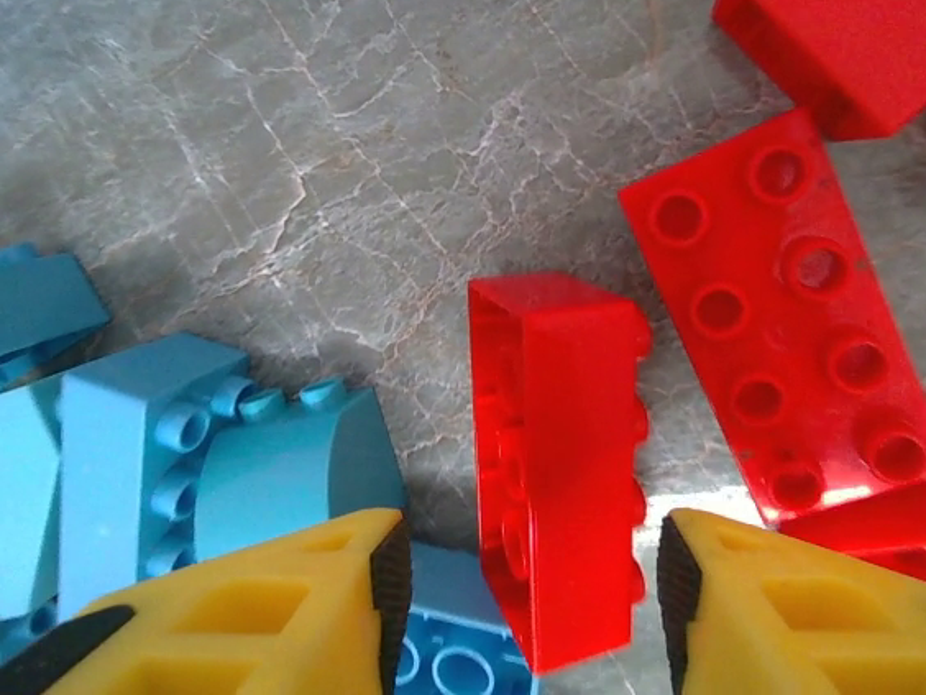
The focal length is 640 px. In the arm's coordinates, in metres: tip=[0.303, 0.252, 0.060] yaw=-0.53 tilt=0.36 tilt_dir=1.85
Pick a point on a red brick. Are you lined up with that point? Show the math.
Red brick: pixel (559, 465)
Going straight down, the gripper lands at: (549, 506)
Error right in the image ≈ 0.002 m
Error up in the image ≈ 0.007 m
Image right, in the arm's axes = (cos(yaw), sin(yaw)) = (cos(-0.53), sin(-0.53)) = (0.863, -0.506)
Image up, in the arm's axes = (-sin(yaw), cos(yaw)) = (0.506, 0.863)
Move = error right × image right + error up × image up = 0.002 × (0.863, -0.506) + 0.007 × (0.506, 0.863) = (0.005, 0.005) m
Target = tip + move = (0.303, 0.252) + (0.005, 0.005) = (0.308, 0.257) m
Length of the move = √(0.005² + 0.005²) = 0.007 m
Lined up (within 0.02 m)? 0.007 < 0.02, so yes
